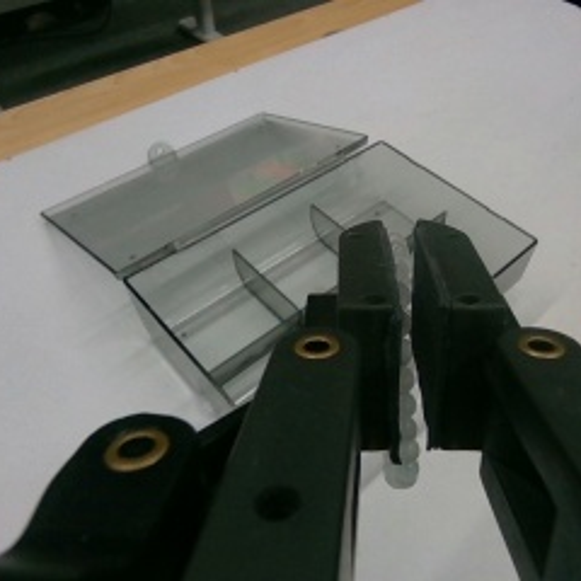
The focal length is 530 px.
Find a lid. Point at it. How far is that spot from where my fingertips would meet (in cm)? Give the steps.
Where the fingertips would meet: at (386, 267), depth ≈ 10.8 cm
Lid: at (136, 219), depth ≈ 34.2 cm
Ahead = object depth - fingertip depth = 34.2 - 10.8 = 23.4 cm
Right of the fingertips ≈ -15.2 cm
Down from the fingertips ≈ -4.2 cm
Total distance = √(ahead² + right² + down²) = √(23.4² + (-15.2)² + (-4.2)²) = 28.2 cm
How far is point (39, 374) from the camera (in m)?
0.270
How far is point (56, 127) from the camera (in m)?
0.437
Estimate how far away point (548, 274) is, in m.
0.336
